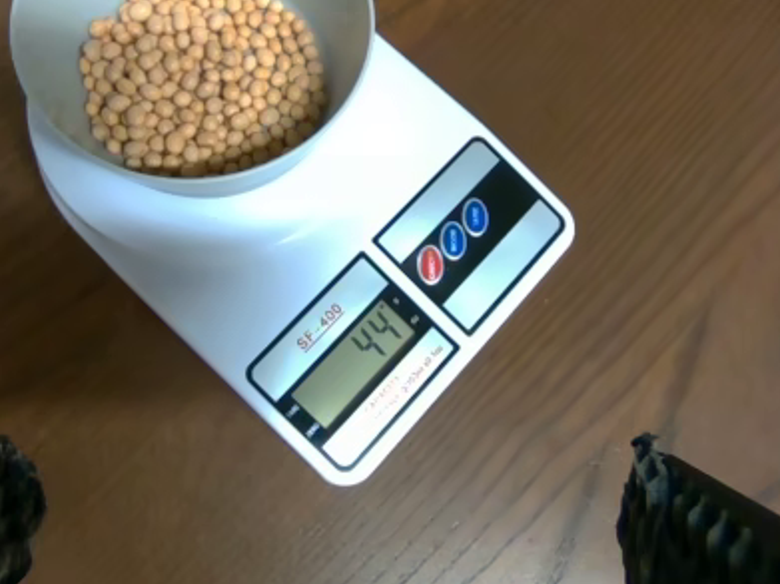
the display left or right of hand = right
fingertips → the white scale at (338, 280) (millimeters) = 164
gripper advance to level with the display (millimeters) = 146
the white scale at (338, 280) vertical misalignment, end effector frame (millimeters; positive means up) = -49
